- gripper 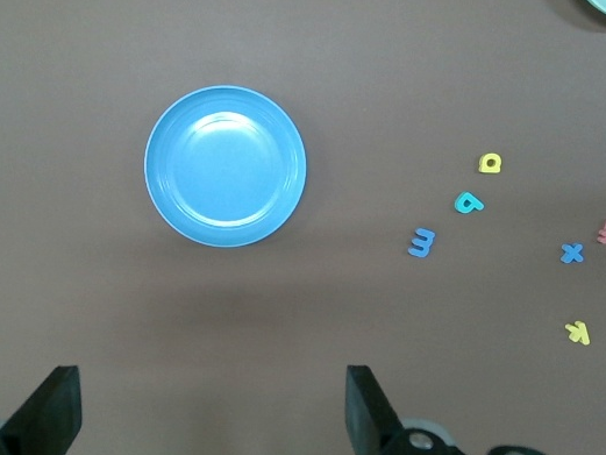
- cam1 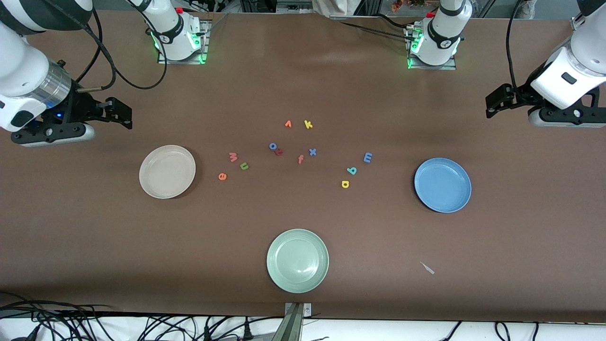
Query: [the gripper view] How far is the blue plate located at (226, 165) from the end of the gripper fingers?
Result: The straight-line distance between the gripper tips and the blue plate located at (226, 165) is 41.9 cm.
